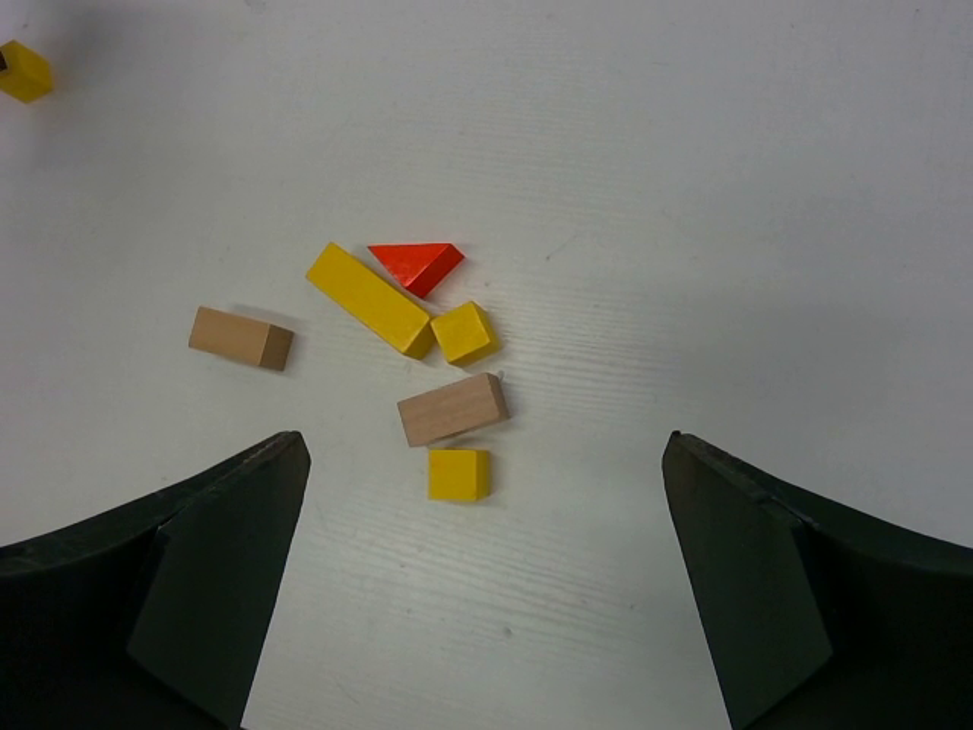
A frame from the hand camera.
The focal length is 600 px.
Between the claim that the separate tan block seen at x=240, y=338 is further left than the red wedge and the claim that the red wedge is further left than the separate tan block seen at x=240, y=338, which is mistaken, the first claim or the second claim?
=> The second claim.
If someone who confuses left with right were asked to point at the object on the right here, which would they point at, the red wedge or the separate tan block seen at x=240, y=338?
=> The separate tan block.
